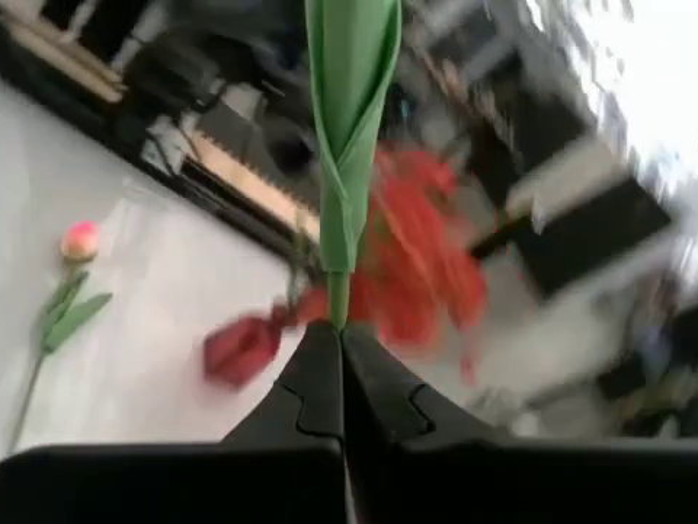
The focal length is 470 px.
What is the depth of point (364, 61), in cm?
9.0
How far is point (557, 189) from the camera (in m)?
4.156
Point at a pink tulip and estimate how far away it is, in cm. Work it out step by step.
Pixel: (79, 240)
Opposite edges: (79, 223), (79, 261)
Apparent size = 261 - 223 = 38 px
Physical size ≈ 3.9 cm
Distance from the camera = focal length × physical size / apparent size = 470 × 3.9 / 38 = 48.2 cm
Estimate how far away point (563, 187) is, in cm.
412.2
